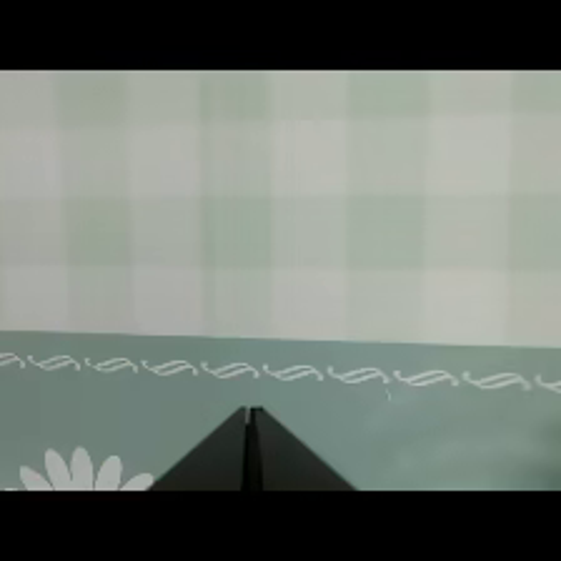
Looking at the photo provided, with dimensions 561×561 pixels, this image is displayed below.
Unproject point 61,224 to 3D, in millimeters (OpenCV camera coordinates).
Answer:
(-109, -52, 342)

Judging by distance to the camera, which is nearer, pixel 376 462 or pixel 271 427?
pixel 271 427

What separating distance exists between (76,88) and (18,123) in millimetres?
41

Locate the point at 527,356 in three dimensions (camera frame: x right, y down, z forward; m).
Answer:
(0.152, 0.024, 0.309)

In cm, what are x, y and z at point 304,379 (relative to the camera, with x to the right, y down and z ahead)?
(3.5, 3.9, 33.1)

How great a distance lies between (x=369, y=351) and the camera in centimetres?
32.2

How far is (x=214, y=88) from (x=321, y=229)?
0.10 meters

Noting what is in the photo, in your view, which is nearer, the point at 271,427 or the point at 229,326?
the point at 271,427

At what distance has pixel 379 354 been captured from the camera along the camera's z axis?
32.1cm

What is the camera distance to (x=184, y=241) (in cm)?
33.1

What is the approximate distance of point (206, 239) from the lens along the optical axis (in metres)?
0.33

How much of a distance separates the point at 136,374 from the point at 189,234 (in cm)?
9.1

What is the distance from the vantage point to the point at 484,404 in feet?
1.03

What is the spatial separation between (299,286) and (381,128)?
95mm

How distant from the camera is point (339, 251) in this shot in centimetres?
31.7

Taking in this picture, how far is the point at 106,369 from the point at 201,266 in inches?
3.46

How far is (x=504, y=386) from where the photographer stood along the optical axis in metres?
0.31

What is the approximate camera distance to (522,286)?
304 mm

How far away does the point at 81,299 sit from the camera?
34.8cm

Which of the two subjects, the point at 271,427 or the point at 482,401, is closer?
the point at 271,427

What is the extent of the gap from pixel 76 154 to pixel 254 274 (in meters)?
0.12
